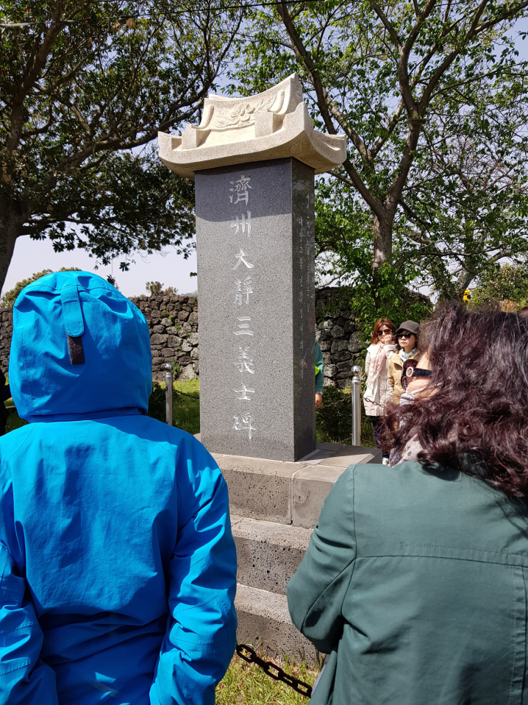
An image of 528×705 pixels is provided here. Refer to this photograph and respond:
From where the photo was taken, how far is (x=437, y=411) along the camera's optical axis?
886mm

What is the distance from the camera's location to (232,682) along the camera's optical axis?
7.71ft

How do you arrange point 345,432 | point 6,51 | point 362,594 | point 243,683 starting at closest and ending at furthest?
point 362,594
point 243,683
point 345,432
point 6,51

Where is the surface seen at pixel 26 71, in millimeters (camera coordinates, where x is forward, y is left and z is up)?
(8281, 3924, 4654)

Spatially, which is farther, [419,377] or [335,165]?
[335,165]

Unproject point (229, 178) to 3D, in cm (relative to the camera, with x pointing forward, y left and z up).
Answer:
(347, 24, 120)

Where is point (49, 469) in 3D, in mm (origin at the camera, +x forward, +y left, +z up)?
(1038, 445, -242)

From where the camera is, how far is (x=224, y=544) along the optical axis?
111 cm

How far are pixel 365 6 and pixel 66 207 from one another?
6116 millimetres

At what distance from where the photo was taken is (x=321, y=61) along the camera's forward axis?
8.12 metres

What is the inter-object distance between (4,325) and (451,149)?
44.9ft

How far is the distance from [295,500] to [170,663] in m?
2.13

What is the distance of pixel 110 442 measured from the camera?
1073 mm

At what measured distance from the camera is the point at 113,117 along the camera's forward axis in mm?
9336

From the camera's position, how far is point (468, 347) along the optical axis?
92 cm

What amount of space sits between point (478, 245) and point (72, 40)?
26.2 ft

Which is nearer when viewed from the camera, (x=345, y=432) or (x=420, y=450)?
(x=420, y=450)

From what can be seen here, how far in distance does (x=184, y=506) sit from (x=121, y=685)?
14.5 inches

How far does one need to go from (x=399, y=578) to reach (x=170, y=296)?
13569 millimetres

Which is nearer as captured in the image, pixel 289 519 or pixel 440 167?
pixel 289 519

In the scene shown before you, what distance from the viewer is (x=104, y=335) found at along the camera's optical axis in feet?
3.60

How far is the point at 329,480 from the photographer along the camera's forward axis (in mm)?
2973

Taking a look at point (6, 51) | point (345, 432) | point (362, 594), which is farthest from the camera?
point (6, 51)
